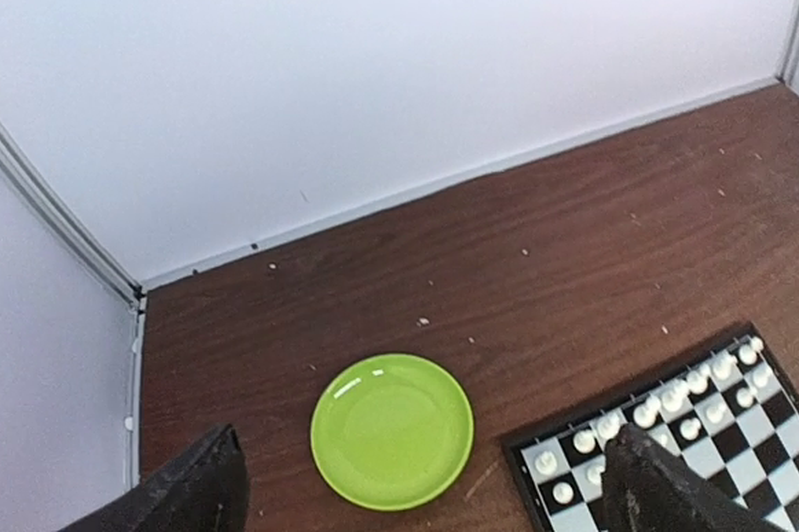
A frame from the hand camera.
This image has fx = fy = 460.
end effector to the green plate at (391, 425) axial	22.2 cm.
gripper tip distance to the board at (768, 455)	39.9 cm.
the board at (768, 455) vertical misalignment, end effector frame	Down by 22.8 cm.
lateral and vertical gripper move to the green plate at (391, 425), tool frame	Left by 3.1 cm, down by 25.6 cm.
